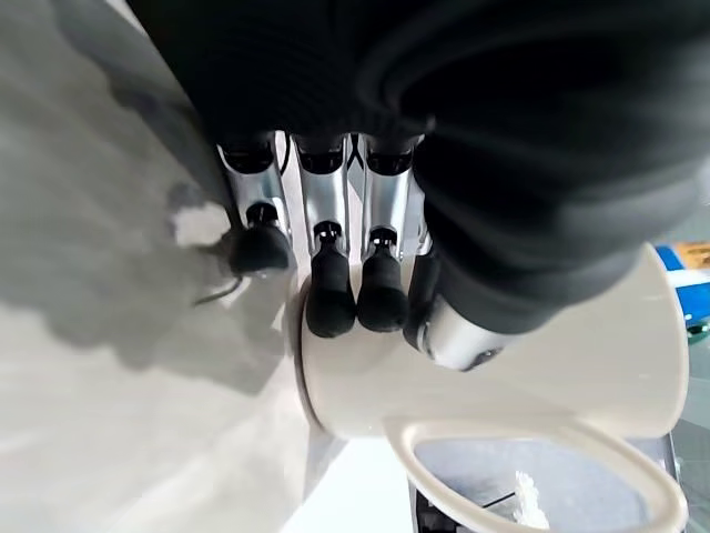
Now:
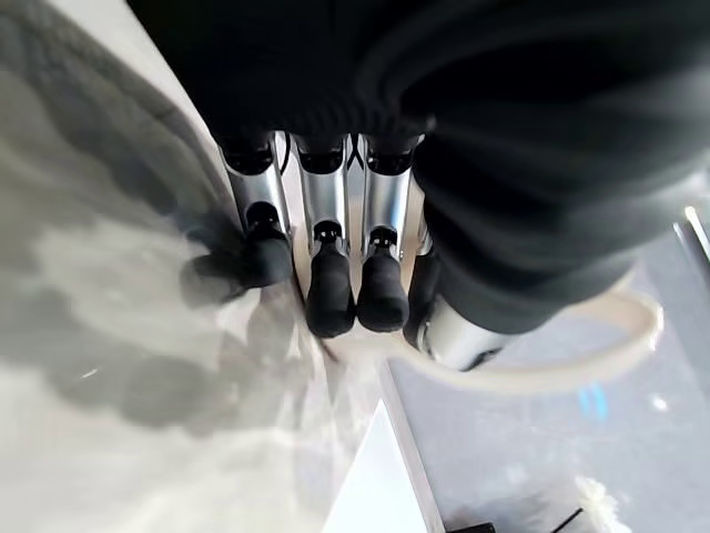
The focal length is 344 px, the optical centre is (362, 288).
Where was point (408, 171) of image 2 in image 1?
on the gripper
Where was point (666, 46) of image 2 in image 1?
on the gripper
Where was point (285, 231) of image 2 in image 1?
on the gripper
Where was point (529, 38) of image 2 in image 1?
on the gripper
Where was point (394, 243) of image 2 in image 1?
on the gripper
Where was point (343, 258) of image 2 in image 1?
on the gripper
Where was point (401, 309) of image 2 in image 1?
on the gripper
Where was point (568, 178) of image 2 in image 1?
on the gripper
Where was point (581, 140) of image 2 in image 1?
on the gripper
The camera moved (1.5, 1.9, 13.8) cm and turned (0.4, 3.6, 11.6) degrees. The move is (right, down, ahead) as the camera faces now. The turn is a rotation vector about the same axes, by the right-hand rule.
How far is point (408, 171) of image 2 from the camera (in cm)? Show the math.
Same point in image 1: it moves with the camera, so can't triangulate
Depth by eye ≈ 11.5 cm
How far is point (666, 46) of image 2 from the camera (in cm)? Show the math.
Same point in image 1: it moves with the camera, so can't triangulate
Depth by eye ≈ 3.6 cm
